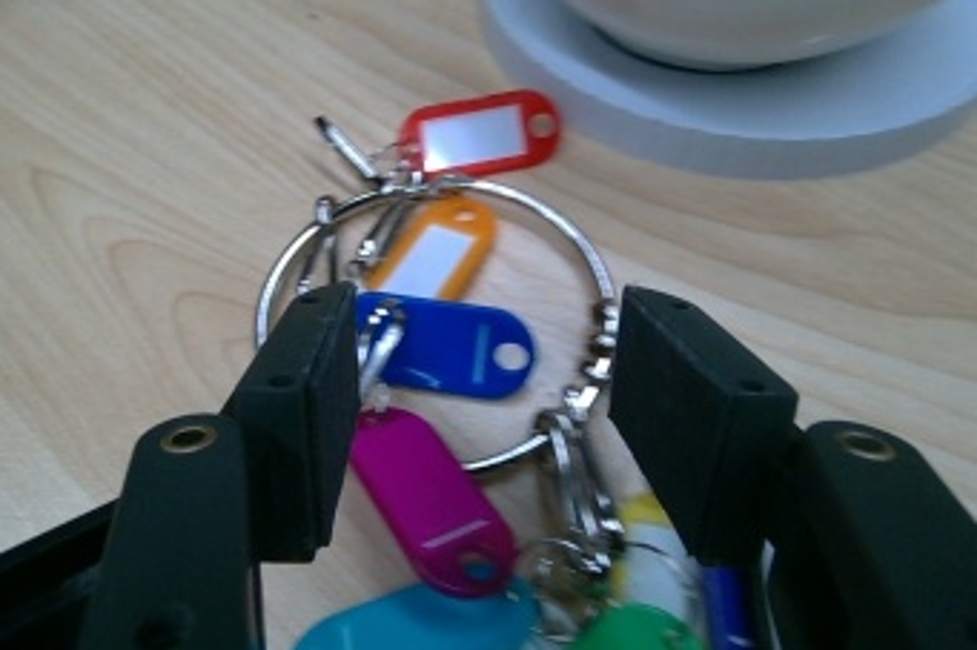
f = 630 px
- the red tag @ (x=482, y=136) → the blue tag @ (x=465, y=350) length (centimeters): 6.9
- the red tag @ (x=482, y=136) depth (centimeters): 17.9
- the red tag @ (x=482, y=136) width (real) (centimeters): 2.2
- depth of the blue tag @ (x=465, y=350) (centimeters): 14.5
